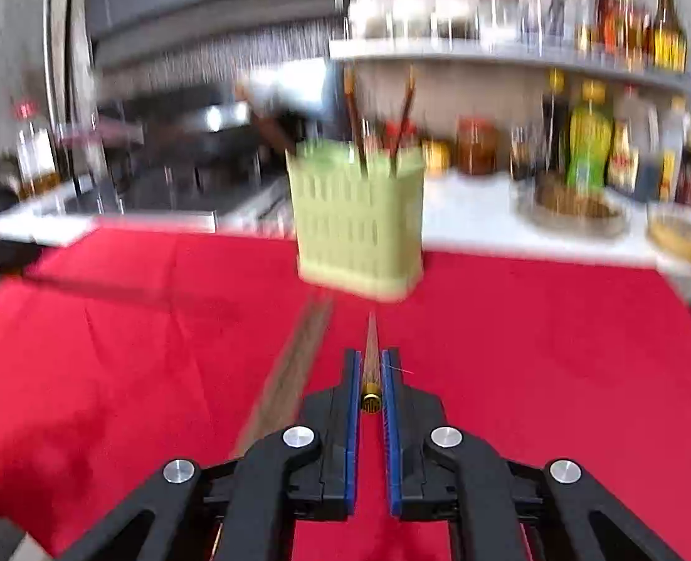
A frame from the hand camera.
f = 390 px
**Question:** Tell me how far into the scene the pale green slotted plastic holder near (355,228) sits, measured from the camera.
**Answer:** 39.6 cm.

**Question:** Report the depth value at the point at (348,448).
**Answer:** 7.6 cm.

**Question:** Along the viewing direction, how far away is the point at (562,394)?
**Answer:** 26.6 cm.

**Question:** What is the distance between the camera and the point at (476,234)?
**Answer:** 54.4 cm.

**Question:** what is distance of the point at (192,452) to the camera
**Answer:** 24.5 cm.

